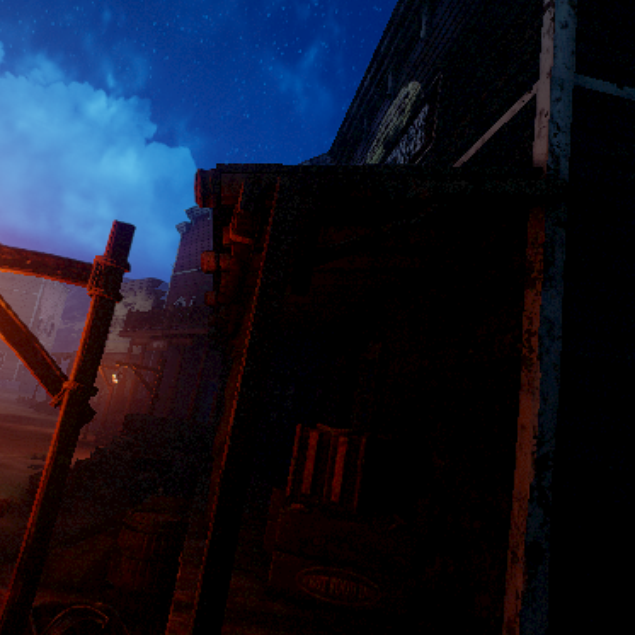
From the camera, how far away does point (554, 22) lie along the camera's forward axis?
401 centimetres

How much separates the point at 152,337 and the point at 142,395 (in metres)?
7.89

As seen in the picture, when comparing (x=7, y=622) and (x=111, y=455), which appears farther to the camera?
(x=111, y=455)

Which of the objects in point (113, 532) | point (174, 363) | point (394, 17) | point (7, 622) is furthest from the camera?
point (174, 363)

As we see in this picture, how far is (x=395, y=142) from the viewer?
8.48 metres

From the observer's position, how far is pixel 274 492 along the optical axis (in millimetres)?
5355

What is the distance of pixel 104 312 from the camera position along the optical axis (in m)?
3.60

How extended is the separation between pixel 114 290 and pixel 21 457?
13876mm

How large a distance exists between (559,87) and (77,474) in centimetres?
979

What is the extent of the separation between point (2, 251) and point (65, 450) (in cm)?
133

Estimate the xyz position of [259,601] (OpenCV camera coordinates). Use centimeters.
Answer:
(-41, 197, 402)

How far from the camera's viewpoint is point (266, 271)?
3175mm

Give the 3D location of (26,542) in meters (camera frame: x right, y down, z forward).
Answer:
(-1.73, 1.31, 3.32)

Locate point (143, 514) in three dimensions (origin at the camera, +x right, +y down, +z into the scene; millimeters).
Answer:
(-1944, 2166, 6249)

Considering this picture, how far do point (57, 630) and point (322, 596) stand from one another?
2228 millimetres

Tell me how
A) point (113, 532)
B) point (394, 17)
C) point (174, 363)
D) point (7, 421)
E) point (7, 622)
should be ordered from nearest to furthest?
point (7, 622)
point (113, 532)
point (394, 17)
point (7, 421)
point (174, 363)

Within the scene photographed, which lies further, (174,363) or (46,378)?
(174,363)

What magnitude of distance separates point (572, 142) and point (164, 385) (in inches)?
1080

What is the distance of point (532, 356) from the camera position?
11.8 feet

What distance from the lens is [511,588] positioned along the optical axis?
11.2 feet

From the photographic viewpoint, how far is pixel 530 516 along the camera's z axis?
3.40 metres

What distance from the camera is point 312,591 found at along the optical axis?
13.7 ft

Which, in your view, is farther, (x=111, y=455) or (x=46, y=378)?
(x=111, y=455)
